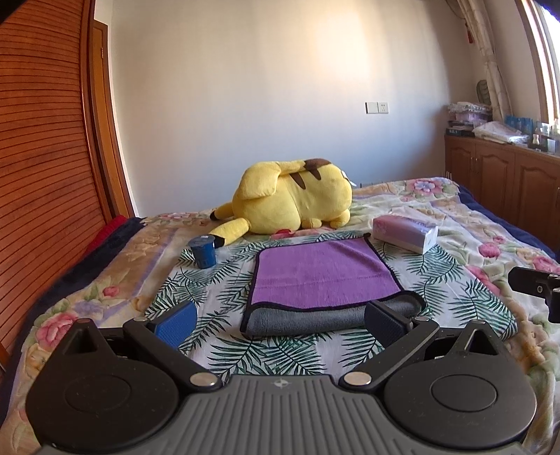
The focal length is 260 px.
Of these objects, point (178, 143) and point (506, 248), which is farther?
point (178, 143)

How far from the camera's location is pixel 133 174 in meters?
1.688

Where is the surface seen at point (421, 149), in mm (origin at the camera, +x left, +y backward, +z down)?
(-1024, -1651, -690)

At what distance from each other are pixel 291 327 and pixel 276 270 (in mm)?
198

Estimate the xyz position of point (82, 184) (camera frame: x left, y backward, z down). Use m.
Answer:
(0.689, -0.681, -0.199)

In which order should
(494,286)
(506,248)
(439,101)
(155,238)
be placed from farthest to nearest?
(439,101)
(155,238)
(506,248)
(494,286)

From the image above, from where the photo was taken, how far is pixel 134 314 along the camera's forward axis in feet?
1.562

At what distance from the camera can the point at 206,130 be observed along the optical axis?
1598 mm

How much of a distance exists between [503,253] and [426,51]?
1.748 metres

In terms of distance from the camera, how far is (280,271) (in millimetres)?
545

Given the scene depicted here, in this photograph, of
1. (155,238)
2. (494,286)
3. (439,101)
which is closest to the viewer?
(494,286)

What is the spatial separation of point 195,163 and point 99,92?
3.092 ft

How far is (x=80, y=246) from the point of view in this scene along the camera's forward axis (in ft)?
2.171

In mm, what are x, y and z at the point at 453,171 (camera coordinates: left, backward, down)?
(-1268, -1592, -529)

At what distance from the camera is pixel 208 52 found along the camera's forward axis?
1.368 metres

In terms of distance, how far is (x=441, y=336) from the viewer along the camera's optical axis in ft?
0.268

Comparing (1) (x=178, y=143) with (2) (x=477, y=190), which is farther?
(1) (x=178, y=143)

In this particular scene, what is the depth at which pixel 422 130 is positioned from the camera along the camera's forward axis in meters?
1.593

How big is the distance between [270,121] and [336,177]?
1.049 m

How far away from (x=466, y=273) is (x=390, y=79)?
1.621 meters

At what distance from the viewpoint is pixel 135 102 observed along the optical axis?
1463mm

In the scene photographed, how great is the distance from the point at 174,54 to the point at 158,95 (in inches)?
12.91

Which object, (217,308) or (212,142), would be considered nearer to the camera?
(217,308)
